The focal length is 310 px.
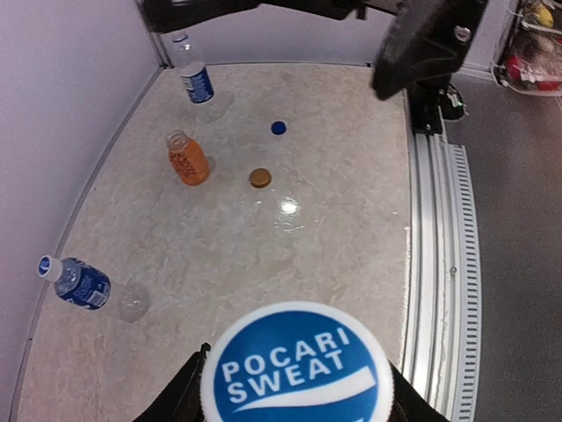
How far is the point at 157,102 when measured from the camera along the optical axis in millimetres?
771

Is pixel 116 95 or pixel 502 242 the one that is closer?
pixel 502 242

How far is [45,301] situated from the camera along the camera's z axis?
1.677ft

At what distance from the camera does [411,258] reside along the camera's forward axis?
0.473 m

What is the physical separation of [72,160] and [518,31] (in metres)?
1.165

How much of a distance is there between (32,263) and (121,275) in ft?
0.805

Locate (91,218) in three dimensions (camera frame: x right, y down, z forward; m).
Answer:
(-0.423, 0.015, 0.602)

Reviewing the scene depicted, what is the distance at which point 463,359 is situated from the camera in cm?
38.0

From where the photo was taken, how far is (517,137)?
0.567 metres

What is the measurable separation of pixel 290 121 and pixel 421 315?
0.467 metres

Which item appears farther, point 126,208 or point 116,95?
point 116,95

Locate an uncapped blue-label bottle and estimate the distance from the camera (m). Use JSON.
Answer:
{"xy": [196, 79], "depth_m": 0.581}

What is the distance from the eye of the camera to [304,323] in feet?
0.230

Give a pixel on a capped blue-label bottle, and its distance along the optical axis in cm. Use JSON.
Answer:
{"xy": [76, 281], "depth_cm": 34.1}

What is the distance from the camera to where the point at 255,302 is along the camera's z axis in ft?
1.550

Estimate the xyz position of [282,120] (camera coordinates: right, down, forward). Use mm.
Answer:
(1, -202, 666)

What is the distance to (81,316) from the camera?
1.609 ft

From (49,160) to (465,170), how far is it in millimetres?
882

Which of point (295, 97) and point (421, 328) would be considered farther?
point (295, 97)
